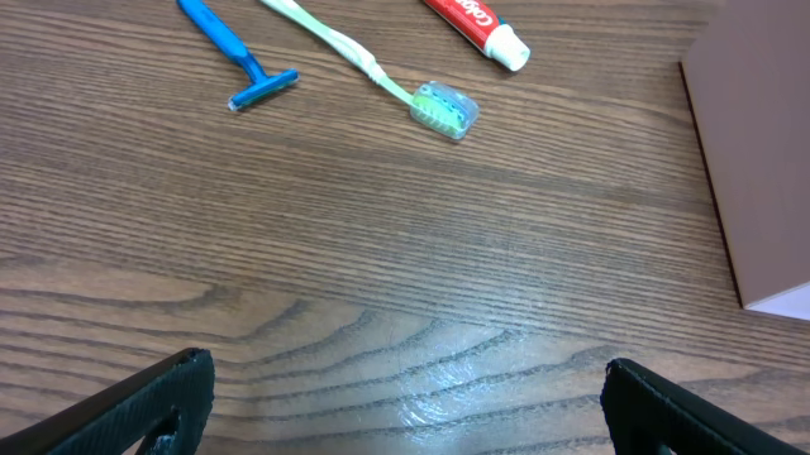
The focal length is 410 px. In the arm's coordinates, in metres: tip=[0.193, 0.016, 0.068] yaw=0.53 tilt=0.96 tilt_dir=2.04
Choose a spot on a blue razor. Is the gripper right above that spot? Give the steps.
Blue razor: at (266, 84)
Spot straight below the gripper: (384, 407)
Gap right in the image ≈ -0.072 m
Gap up in the image ≈ 0.164 m
Image right, in the arm's axes = (cos(yaw), sin(yaw)) = (cos(0.53), sin(0.53)) = (0.863, 0.506)
Image up, in the arm's axes = (-sin(yaw), cos(yaw)) = (-0.506, 0.863)
Move = gap right × image right + gap up × image up = -0.072 × (0.863, 0.506) + 0.164 × (-0.506, 0.863) = (-0.145, 0.105) m
New position = tip + move = (0.193, 0.016) + (-0.145, 0.105) = (0.048, 0.121) m
Distance to move = √((-0.145)² + 0.105²) = 0.179 m
Lined up (within 0.02 m)? 0.179 ≥ 0.02, so no
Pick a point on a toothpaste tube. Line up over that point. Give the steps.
Toothpaste tube: at (501, 48)
Spot straight below the gripper: (384, 407)
Gap right in the image ≈ 0.065 m
Gap up in the image ≈ 0.206 m
Image right, in the arm's axes = (cos(yaw), sin(yaw)) = (cos(0.53), sin(0.53)) = (0.863, 0.506)
Image up, in the arm's axes = (-sin(yaw), cos(yaw)) = (-0.506, 0.863)
Move = gap right × image right + gap up × image up = 0.065 × (0.863, 0.506) + 0.206 × (-0.506, 0.863) = (-0.048, 0.211) m
New position = tip + move = (0.193, 0.016) + (-0.048, 0.211) = (0.145, 0.227) m
Distance to move = √((-0.048)² + 0.211²) = 0.216 m
Lined up already (within 0.02 m)? 0.216 ≥ 0.02, so no
